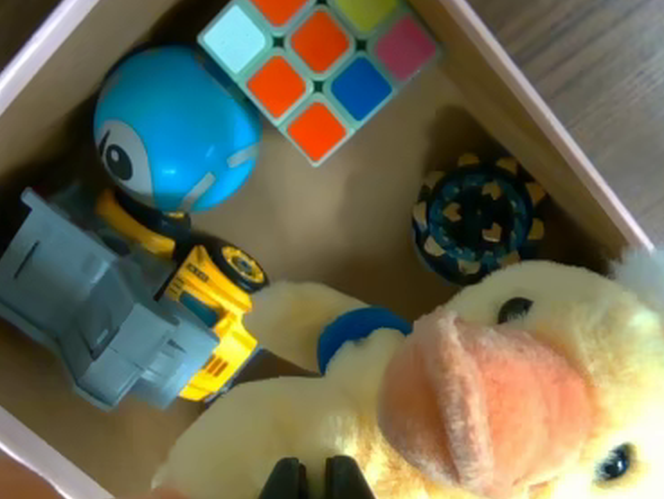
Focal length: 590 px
The range from the camera to the spot at pixel (556, 240) is 22.8 cm.
Seen from the camera, the spot at pixel (132, 99) lies at a depth of 19.5 cm.
The picture puts the spot at pixel (511, 99) at a depth of 16.0 cm.
Between the spot at pixel (256, 81) and the spot at pixel (621, 114), the one more in the foreground is the spot at pixel (256, 81).
The distance between the lens and the spot at pixel (394, 105) is 24.4 cm.
Measured in 3D, the distance from the spot at pixel (432, 200) to the spot at pixel (394, 105) is 4.3 cm.
The distance between the lens and the spot at pixel (432, 200) is 23.5 cm.
